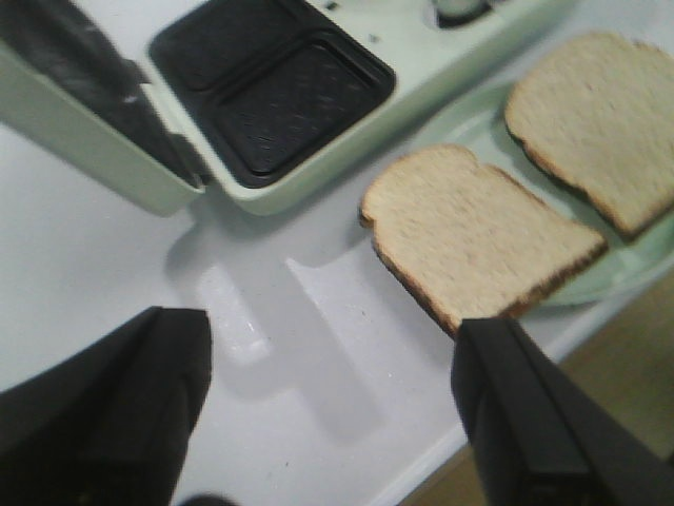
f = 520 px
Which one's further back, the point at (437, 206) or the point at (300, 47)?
point at (300, 47)
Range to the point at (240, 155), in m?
0.377
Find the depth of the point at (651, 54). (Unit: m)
0.334
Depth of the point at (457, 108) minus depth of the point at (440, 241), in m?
0.062
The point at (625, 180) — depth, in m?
0.316
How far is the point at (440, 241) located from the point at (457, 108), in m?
0.120
